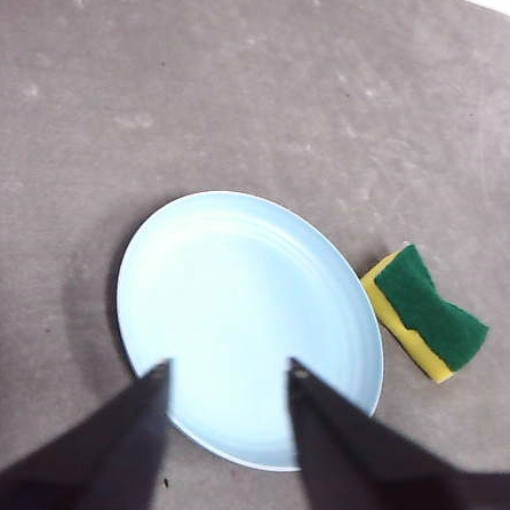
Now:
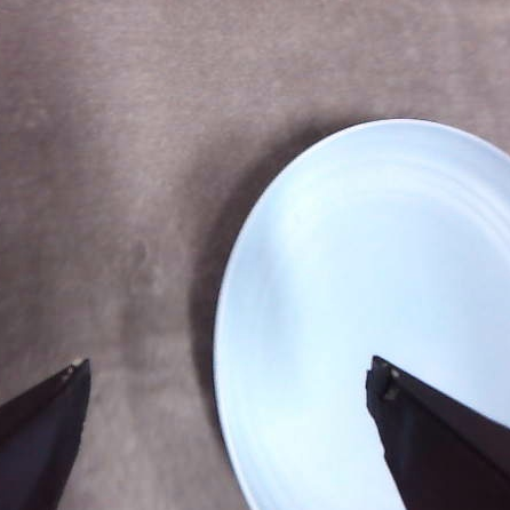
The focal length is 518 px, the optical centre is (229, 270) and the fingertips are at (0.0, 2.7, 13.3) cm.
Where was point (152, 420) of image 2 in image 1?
[81, 345]
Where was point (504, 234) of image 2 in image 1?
[303, 261]
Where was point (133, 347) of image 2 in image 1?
[69, 304]
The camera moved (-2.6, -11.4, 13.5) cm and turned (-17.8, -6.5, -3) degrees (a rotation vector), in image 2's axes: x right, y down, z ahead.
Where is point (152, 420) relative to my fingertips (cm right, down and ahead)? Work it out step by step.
Match in image 1: (81, 345)
Lens distortion: small
Without the rotation = (81, 345) rotated by (17.8, 6.5, 3) degrees = (143, 177)
Parallax in y = 177 - 420 = -243 px
Pixels from centre = 177 - 270 = -93 px
Depth = (focal length · move down - pixels from centre · move ahead) / parallax = (518 · (-11.4) - (-93) · 13.5) / (-243) = (-5905.2 - (-1255.5)) / (-243) = -4649.7 / (-243) = 19.1 cm
Right of the camera = (x - centre x) · depth / focal length = (152 - 229) · 19.1 / 518 = -2.8 cm
Down from the camera = (y - centre y) · depth / focal length = (420 - 270) · 19.1 / 518 = 5.5 cm
From the fingertips = (right, down, depth) - fingertips = (-2.8, 5.5, 19.1) - (0.0, 2.7, 13.3) = (-2.8, 2.8, 5.8) cm
Between the fingers? no
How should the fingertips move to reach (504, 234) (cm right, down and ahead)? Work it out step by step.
Match in image 1: (303, 261)
Lens distortion: small
Without the rotation = (303, 261) rotated by (17.8, 6.5, 3) degrees = (375, 97)
Parallax in y = 97 - 234 = -137 px
Pixels from centre = 97 - 270 = -173 px
Depth = (focal length · move down - pixels from centre · move ahead) / parallax = (518 · (-11.4) - (-173) · 13.5) / (-137) = (-5905.2 - (-2335.5)) / (-137) = -3569.7 / (-137) = 26.1 cm
Right of the camera = (x - centre x) · depth / focal length = (504 - 229) · 26.1 / 518 = 13.9 cm
Down from the camera = (y - centre y) · depth / focal length = (234 - 270) · 26.1 / 518 = -1.8 cm
From the fingertips = (right, down, depth) - fingertips = (13.9, -1.8, 26.1) - (0.0, 2.7, 13.3) = (13.9, -4.5, 12.8) cm
Between the fingers? no
